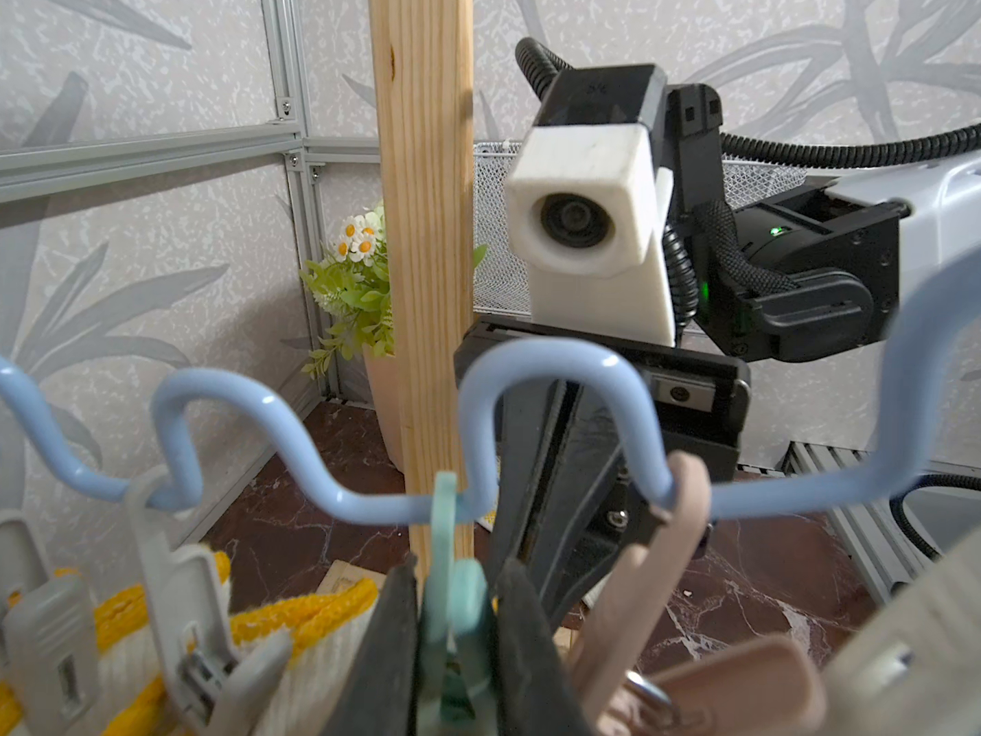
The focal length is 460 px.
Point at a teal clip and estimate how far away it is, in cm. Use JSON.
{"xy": [456, 694], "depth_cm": 6.5}
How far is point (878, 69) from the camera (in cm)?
48.2
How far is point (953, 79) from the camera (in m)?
0.471
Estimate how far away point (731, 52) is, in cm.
50.9
